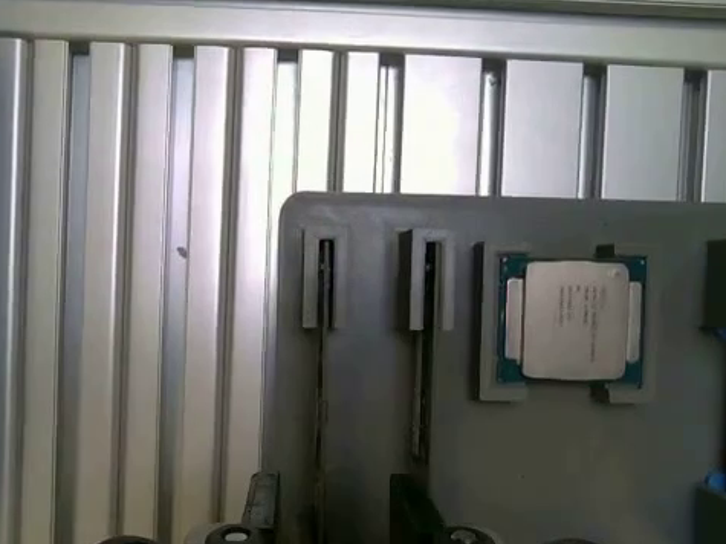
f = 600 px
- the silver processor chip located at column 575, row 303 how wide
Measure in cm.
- 3.8 cm
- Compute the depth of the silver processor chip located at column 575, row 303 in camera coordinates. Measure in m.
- 0.213 m
